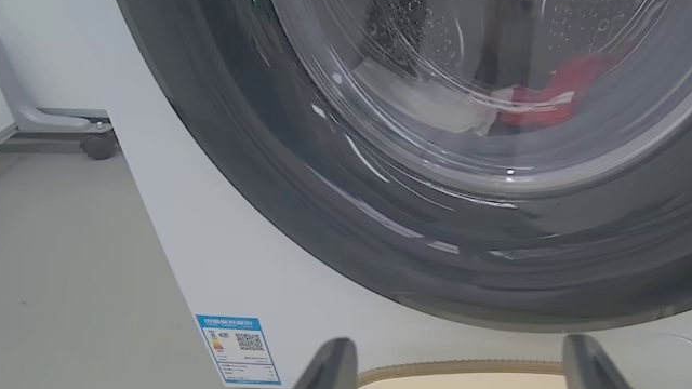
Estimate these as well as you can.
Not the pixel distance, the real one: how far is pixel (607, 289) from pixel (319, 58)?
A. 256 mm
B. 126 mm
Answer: A
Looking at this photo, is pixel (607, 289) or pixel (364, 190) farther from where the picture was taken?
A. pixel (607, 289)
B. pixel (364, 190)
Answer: B
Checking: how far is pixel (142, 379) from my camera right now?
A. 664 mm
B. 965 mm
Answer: A
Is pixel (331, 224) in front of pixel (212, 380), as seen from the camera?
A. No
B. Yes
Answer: B
